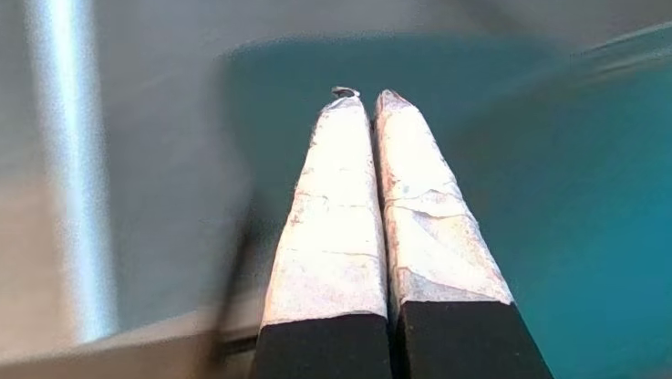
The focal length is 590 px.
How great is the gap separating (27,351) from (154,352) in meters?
0.20

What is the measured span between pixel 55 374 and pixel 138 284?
0.700 feet

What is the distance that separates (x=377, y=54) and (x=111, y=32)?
140.7cm

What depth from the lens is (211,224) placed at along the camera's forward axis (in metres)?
1.24

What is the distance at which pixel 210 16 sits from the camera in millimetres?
1958

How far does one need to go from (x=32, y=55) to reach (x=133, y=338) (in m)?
1.00

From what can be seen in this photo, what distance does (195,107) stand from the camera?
1547 mm

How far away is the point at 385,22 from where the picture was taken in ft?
7.03

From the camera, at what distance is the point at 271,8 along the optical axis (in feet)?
6.80

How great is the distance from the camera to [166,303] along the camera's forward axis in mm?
1073

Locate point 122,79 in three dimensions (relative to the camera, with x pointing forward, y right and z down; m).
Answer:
(1.587, -0.586, -0.304)

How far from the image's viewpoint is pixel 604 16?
1.79 metres

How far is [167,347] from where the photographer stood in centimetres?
100.3

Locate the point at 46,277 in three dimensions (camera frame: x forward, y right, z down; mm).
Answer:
(1065, -524, 158)

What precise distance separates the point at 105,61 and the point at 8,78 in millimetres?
253

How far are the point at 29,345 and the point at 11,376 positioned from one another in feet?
0.19

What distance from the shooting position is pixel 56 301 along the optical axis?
40.52 inches

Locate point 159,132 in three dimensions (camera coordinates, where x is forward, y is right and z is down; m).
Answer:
(1.435, -0.435, -0.142)
